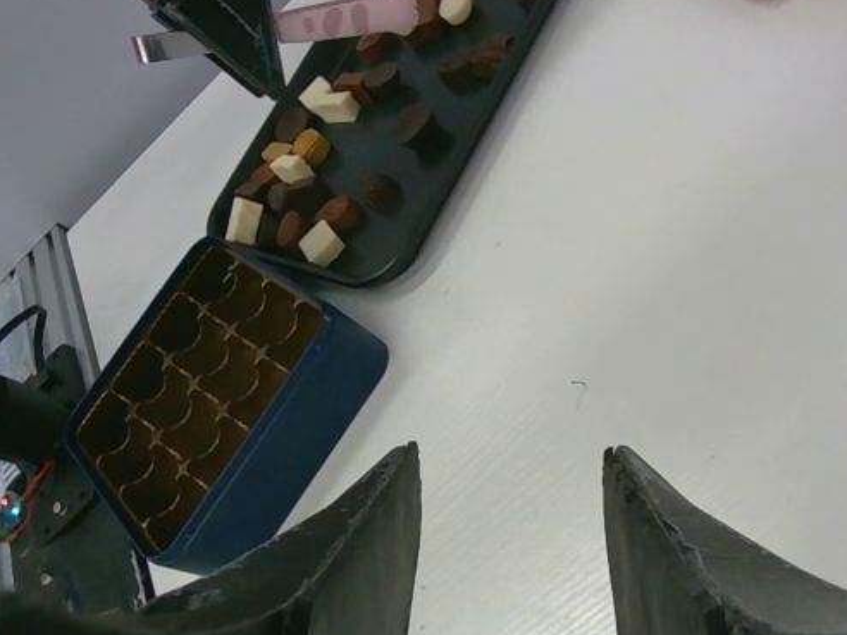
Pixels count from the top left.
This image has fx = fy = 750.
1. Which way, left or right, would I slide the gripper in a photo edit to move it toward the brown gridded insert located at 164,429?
left
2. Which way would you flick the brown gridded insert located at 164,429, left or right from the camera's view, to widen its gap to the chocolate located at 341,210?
left
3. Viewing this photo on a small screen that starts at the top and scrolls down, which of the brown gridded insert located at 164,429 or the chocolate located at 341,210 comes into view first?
the chocolate
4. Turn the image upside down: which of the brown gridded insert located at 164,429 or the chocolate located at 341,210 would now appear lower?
the chocolate
